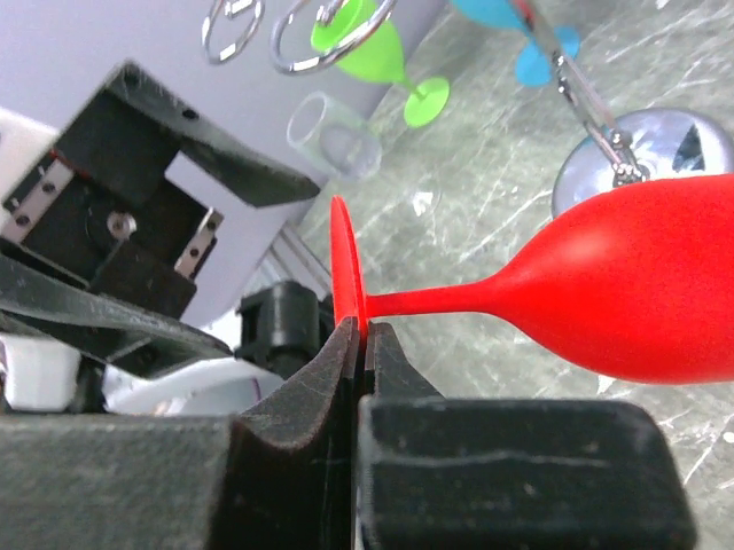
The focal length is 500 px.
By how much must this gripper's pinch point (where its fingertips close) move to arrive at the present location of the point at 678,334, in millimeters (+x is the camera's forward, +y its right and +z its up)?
(0, 96, 0)

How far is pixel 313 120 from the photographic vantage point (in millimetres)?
493

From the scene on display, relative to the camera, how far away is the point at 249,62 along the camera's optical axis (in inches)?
25.38

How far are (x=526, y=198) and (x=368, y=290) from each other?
0.718 ft

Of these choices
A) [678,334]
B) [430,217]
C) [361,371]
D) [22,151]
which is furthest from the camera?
[430,217]

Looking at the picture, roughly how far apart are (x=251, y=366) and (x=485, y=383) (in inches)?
8.69

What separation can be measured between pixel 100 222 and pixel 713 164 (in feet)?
1.358

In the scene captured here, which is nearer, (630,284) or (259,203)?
(630,284)

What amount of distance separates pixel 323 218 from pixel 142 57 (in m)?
0.300

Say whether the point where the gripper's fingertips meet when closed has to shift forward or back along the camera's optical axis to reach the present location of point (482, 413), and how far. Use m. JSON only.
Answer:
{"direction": "back", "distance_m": 0.116}

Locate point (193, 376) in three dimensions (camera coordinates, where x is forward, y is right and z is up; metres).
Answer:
(0.507, -0.174, -0.102)

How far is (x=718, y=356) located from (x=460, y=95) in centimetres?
52.5

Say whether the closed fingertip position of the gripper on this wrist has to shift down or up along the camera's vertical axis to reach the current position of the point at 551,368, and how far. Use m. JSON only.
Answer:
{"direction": "down", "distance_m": 0.061}

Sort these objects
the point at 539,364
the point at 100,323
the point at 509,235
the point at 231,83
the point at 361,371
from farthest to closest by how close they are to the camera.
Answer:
the point at 231,83 > the point at 509,235 > the point at 539,364 > the point at 100,323 > the point at 361,371

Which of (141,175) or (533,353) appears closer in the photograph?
(141,175)

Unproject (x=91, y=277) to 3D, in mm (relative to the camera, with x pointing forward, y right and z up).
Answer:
(268, -145, -2)

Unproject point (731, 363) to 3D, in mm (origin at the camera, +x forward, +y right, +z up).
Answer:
(154, 117, -29)

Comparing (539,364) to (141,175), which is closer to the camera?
(141,175)

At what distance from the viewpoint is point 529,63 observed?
21.53 inches

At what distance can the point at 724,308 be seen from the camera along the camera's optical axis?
146 mm

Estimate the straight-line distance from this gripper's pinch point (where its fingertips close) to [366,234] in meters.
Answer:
0.504

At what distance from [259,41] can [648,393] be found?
0.589m

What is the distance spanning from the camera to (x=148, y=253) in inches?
10.81

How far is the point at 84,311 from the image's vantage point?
223 mm

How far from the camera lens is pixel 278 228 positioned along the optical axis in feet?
2.609

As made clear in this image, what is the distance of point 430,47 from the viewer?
2.276 ft

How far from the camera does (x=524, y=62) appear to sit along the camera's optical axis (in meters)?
0.554
